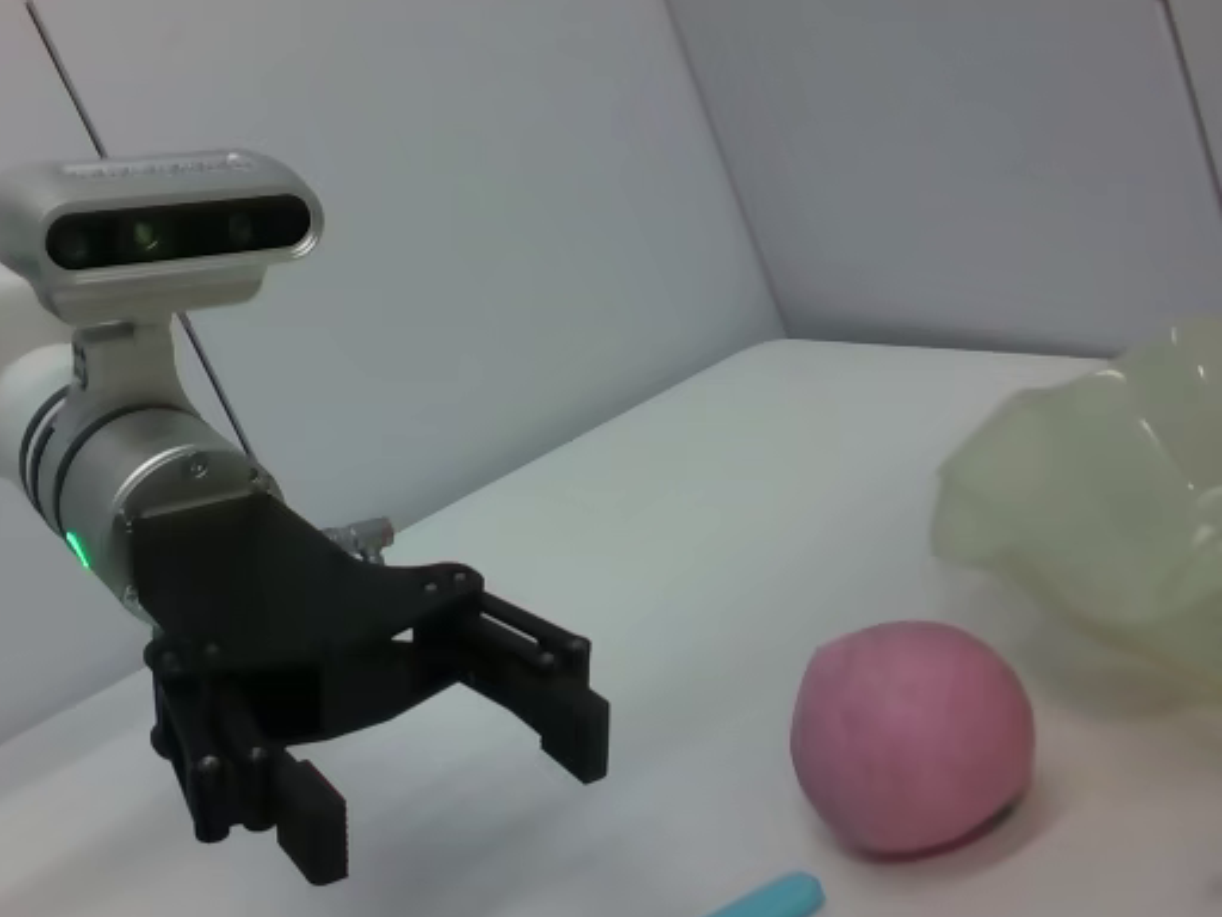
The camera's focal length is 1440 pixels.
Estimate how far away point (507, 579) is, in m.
0.738
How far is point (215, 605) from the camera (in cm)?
36.4
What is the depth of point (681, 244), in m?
0.953
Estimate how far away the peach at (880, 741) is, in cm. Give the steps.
Real size ~ 6.4 cm
Edge pixels: (791, 741), (1034, 741)
Apparent size = 1034 - 791 = 243 px
Distance = focal length * real size / apparent size = 1440 * 6.4 / 243 = 37.9 cm
